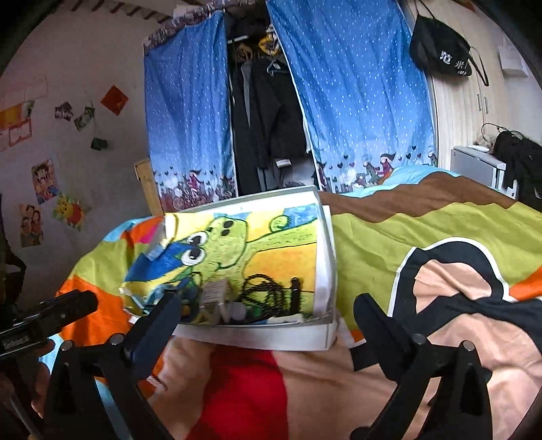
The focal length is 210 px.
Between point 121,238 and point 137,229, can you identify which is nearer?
point 121,238

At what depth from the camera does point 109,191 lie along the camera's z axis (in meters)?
1.72

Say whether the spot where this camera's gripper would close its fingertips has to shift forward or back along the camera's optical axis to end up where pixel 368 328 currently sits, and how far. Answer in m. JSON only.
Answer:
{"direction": "back", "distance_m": 0.044}

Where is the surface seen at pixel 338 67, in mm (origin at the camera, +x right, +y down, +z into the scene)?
(325, -775, 680)

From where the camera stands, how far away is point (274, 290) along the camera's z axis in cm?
28.0

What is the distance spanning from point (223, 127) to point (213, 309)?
95.6 cm

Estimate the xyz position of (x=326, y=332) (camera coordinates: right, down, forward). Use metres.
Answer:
(0.074, 0.121, 0.235)

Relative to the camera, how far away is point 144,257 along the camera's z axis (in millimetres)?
372

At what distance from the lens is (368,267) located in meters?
0.27

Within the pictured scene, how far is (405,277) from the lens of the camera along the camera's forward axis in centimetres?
24.9

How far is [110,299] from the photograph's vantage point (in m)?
0.36

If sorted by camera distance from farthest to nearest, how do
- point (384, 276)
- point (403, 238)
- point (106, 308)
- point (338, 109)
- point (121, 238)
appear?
point (338, 109)
point (121, 238)
point (106, 308)
point (403, 238)
point (384, 276)

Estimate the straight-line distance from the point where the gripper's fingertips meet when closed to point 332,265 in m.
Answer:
0.15

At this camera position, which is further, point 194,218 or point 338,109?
point 338,109

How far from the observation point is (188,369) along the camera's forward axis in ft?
0.77

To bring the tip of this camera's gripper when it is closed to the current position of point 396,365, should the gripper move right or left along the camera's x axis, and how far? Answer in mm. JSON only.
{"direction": "right", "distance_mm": 49}

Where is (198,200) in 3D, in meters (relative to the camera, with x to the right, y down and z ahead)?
(-0.417, -0.216, 1.205)

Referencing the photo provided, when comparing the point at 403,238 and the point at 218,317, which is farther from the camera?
the point at 403,238

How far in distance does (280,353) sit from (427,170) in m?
0.58

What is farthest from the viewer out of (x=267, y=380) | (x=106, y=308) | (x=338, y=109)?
(x=338, y=109)

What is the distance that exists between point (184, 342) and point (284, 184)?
1.12 m

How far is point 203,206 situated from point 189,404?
1.217 feet

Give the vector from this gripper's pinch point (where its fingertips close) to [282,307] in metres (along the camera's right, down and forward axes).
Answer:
(0.018, 0.056, 0.130)

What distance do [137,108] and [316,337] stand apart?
2.90 meters

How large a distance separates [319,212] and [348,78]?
817 mm

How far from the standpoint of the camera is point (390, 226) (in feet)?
1.06

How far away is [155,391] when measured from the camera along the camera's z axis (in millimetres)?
208
